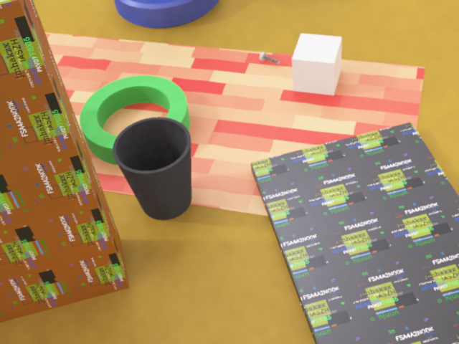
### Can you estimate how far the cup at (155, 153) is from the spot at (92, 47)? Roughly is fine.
The Euclidean distance from the spot at (92, 47) to the cup at (155, 153) measures 0.25 m.

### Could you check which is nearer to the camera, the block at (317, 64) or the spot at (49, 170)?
In the comparison between the block at (317, 64) and the spot at (49, 170), the closer to the camera is the spot at (49, 170).

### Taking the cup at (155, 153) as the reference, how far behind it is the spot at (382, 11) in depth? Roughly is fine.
Measured from the camera, the spot at (382, 11) sits behind the cup at (155, 153) by 0.18 m.

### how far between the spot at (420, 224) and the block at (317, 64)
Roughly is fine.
From the spot at (420, 224) to the block at (317, 64) it is 0.20 m.

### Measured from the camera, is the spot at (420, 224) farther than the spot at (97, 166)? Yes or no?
no

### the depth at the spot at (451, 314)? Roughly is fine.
The range from the camera to the spot at (451, 314) is 0.53 m.

